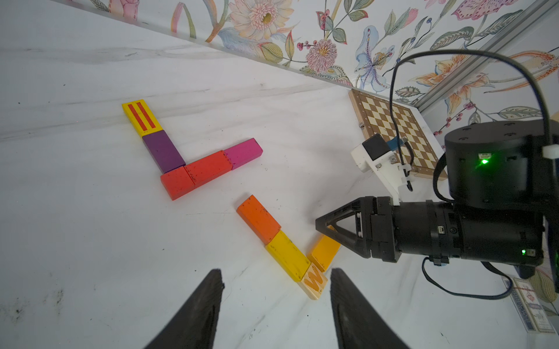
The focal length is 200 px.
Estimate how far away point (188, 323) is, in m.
0.063
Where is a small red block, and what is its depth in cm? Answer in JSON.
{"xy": [177, 182], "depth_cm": 24.6}
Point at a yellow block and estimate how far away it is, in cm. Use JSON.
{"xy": [282, 249], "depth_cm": 25.7}
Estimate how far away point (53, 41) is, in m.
0.291
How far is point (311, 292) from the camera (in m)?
0.245
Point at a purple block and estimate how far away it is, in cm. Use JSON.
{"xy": [167, 158], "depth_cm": 25.7}
